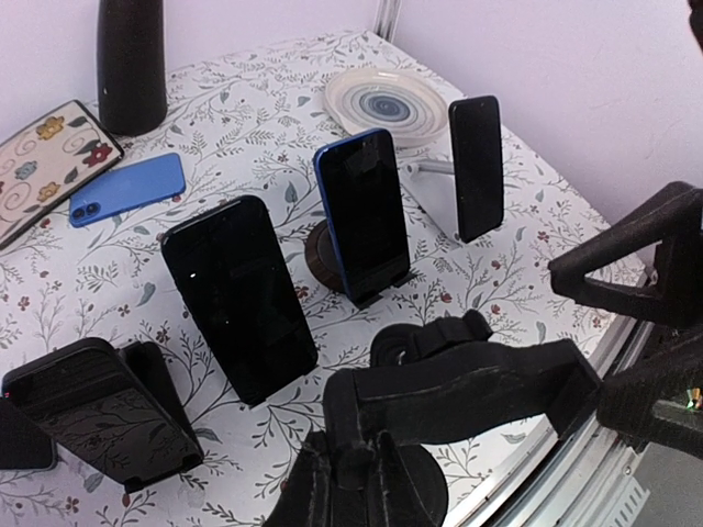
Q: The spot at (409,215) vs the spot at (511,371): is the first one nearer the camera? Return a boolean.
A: false
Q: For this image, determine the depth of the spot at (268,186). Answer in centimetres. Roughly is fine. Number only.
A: 41
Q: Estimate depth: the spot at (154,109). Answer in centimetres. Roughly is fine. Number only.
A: 42
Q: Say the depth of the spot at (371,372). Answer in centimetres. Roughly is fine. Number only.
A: 9
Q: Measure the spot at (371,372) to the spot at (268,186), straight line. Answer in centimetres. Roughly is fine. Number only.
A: 36
